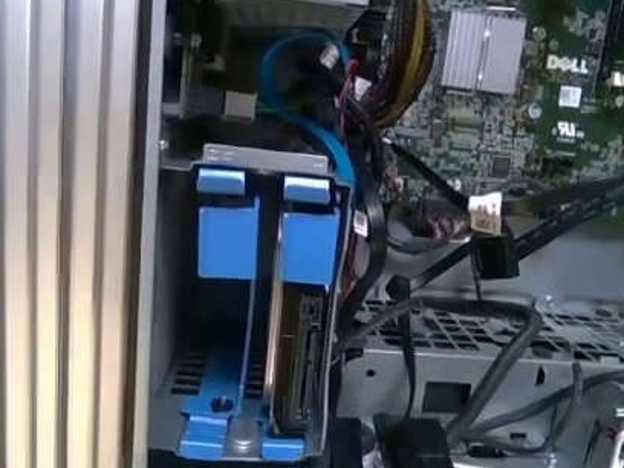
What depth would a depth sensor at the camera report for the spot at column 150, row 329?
21.4 centimetres

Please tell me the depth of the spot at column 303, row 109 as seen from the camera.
27.5 centimetres

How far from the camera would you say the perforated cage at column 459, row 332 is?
33.2 centimetres

